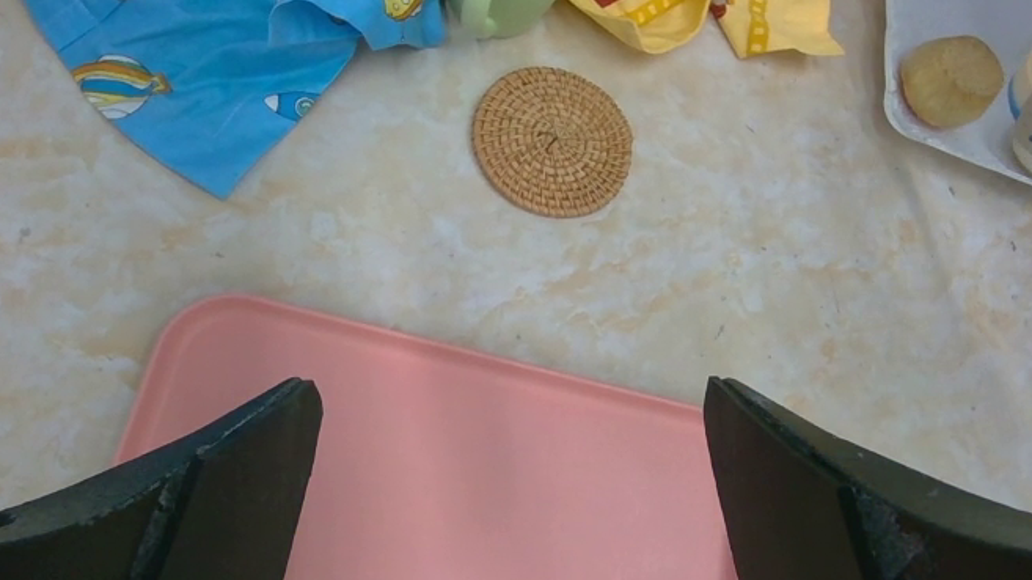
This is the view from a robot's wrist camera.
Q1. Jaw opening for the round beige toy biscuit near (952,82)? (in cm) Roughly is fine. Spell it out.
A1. seven centimetres

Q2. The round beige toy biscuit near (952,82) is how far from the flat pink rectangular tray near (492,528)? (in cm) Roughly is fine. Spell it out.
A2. forty-one centimetres

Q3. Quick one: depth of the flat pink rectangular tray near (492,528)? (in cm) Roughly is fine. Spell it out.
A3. thirty-three centimetres

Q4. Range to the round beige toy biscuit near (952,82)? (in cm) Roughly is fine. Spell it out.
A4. forty-five centimetres

